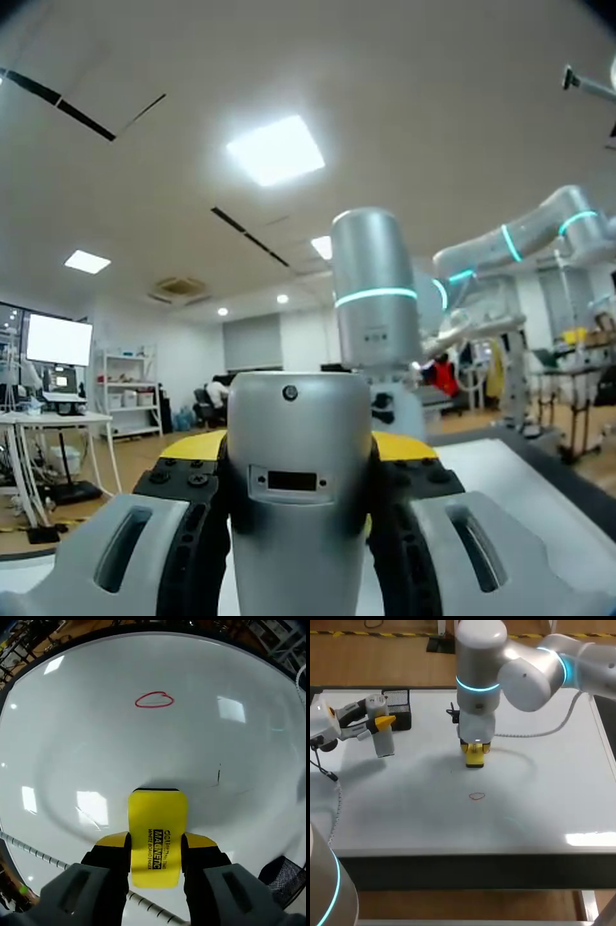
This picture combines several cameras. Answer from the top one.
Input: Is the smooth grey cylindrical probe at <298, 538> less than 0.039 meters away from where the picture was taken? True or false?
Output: false
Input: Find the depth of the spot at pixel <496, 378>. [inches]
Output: The camera is separated from the spot at pixel <496, 378> by 130 inches.
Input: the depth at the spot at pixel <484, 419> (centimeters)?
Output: The spot at pixel <484, 419> appears at a camera distance of 290 centimeters.
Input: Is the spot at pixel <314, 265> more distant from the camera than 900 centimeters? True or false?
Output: false
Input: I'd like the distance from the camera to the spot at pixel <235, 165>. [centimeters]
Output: Looking through the camera, the spot at pixel <235, 165> is about 199 centimeters away.
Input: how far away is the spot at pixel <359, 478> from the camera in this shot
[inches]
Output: The camera sees the spot at pixel <359, 478> at a depth of 3 inches.
